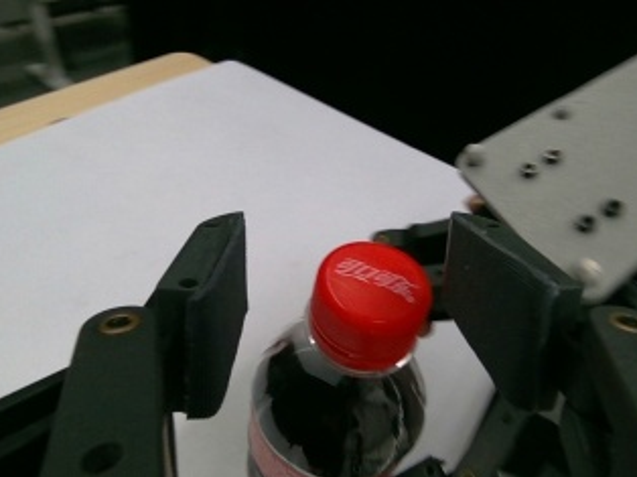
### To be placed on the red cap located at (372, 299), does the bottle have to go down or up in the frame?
Up.

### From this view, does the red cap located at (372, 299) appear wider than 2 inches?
No.

